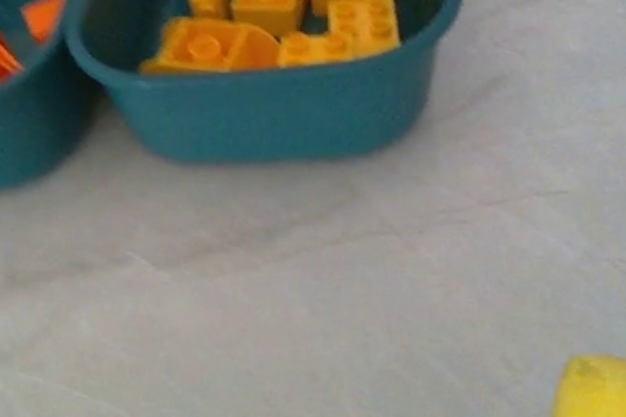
> What is the distance that the fingertips are from the yellow bricks located at x=277, y=0, in centimeters?
26.8 cm
